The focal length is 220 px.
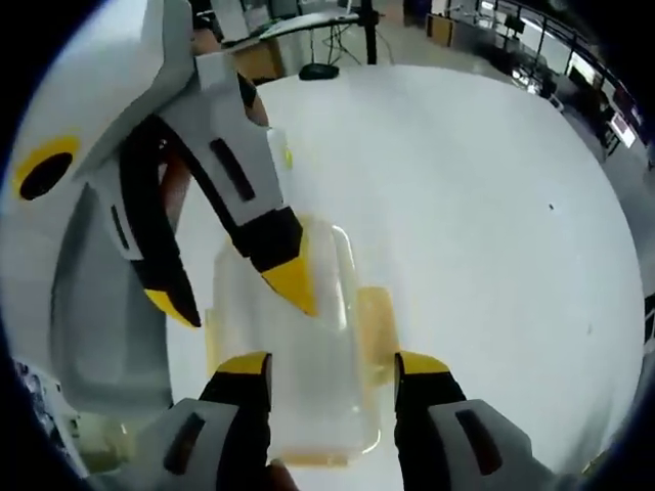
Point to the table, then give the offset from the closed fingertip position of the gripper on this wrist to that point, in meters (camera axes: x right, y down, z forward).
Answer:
[481,205], offset (0.180, -0.114, 0.095)

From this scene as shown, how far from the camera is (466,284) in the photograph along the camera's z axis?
0.191 m

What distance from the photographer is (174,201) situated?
3.78 inches

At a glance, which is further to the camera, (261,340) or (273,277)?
(261,340)

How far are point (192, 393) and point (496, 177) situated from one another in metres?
0.501

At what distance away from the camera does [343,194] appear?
0.249m

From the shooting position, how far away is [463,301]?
18.6cm

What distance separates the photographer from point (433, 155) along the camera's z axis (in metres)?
0.259

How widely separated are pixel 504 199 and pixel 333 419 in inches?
13.19

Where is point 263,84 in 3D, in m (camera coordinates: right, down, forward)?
(-0.179, -0.446, 0.431)

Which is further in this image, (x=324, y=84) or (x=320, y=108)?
(x=324, y=84)

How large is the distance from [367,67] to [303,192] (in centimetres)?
45.8

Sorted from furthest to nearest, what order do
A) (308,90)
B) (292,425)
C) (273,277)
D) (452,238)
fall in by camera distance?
1. (308,90)
2. (452,238)
3. (292,425)
4. (273,277)

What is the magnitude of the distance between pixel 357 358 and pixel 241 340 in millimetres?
121

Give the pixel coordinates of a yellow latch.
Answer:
[375, 322]

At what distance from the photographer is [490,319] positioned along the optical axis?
17.3cm

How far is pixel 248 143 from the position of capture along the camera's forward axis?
6.3 cm

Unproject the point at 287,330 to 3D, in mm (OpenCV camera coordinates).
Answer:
(-43, 78, 199)

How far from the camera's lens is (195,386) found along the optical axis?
184mm
